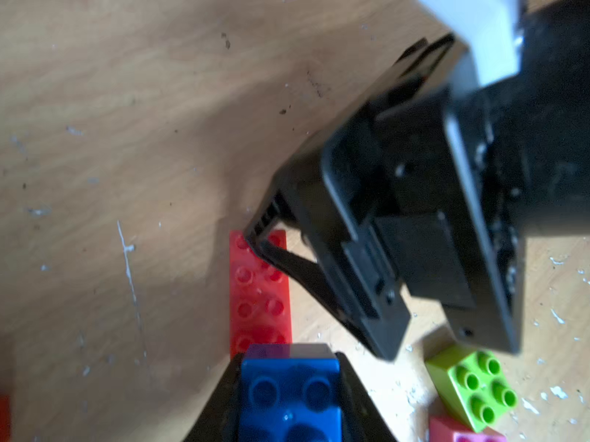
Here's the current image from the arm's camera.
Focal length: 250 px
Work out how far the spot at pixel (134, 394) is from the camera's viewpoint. 12.3 cm.
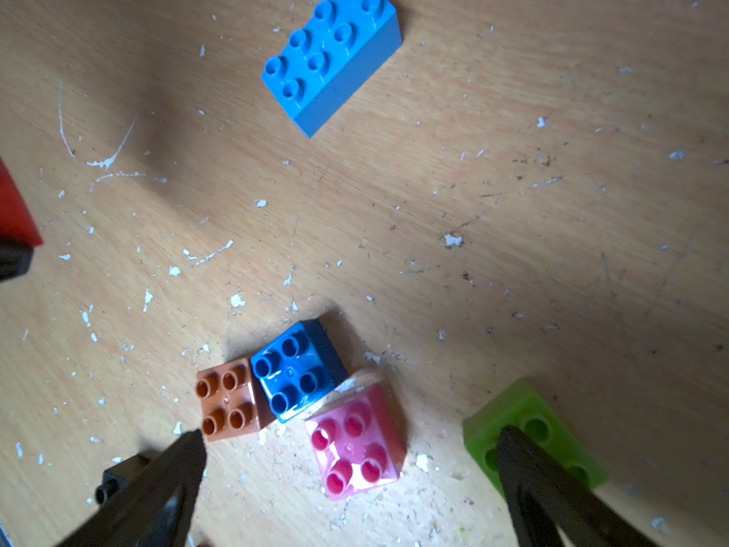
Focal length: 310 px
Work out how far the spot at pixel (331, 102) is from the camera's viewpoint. 15.1 cm.
